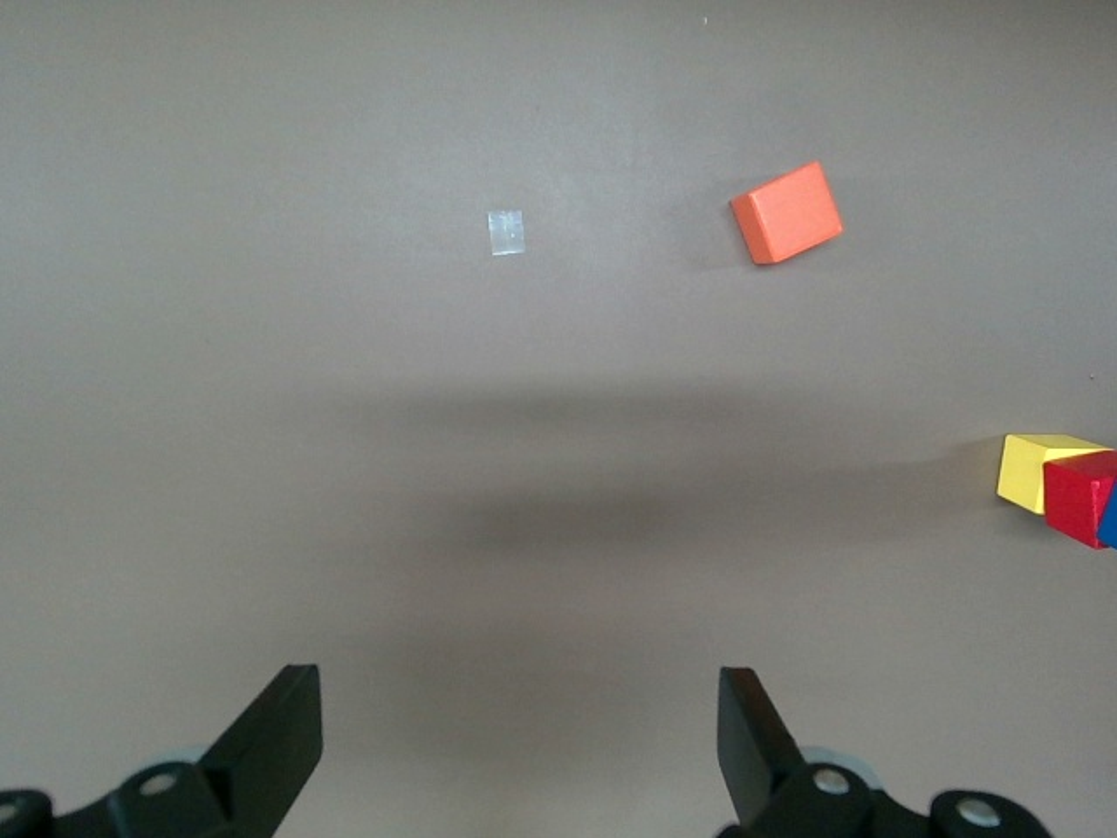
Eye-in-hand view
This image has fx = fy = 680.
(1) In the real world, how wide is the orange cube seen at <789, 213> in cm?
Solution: A gripper closing on the orange cube seen at <789, 213> needs an opening of about 6.0 cm.
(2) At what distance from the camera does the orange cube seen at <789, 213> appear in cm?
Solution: The distance from the camera to the orange cube seen at <789, 213> is 43.7 cm.
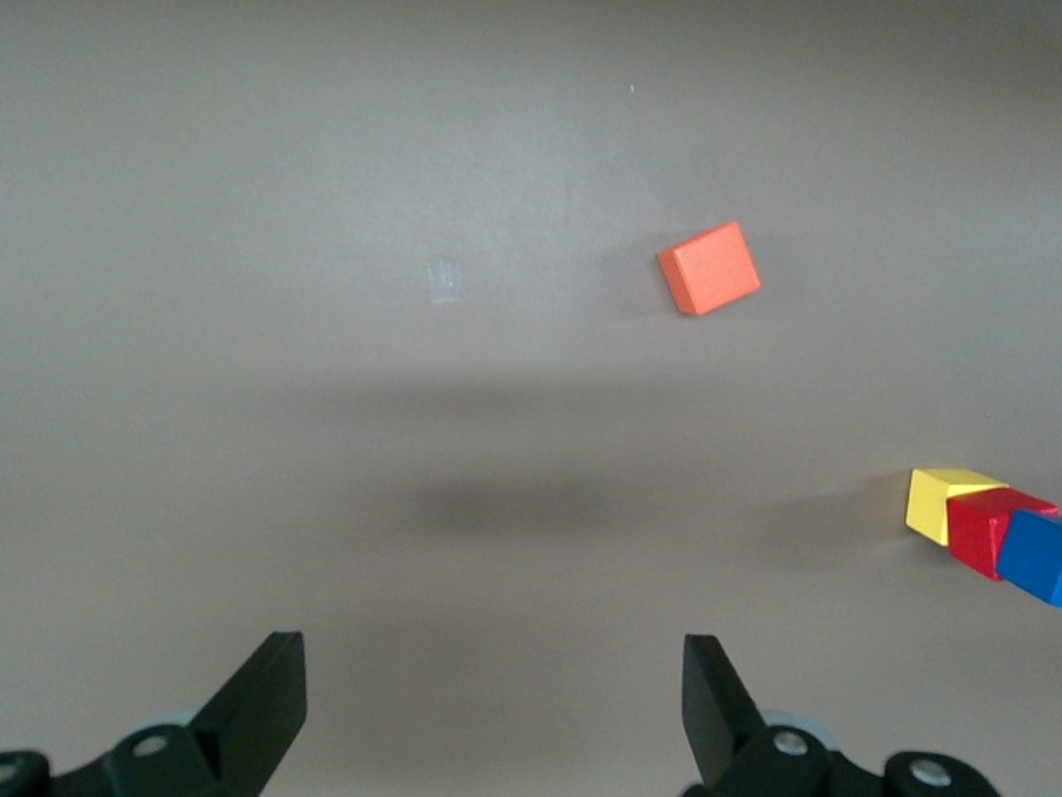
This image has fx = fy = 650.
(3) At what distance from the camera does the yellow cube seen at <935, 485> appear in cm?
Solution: The distance from the camera to the yellow cube seen at <935, 485> is 50.4 cm.
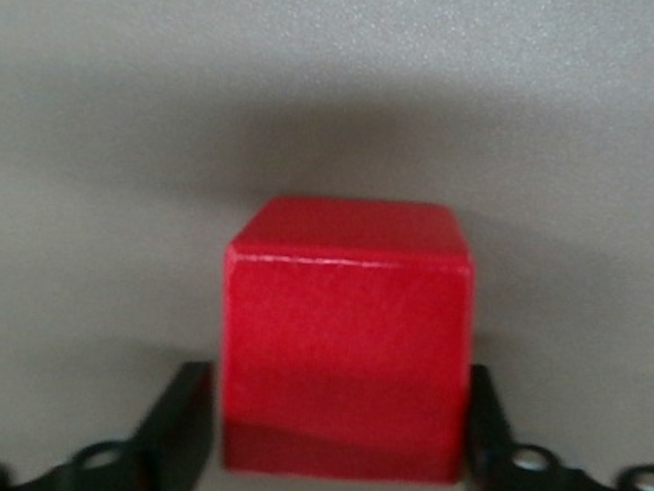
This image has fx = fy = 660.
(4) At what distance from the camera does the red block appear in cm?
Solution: The distance from the camera to the red block is 12.9 cm.
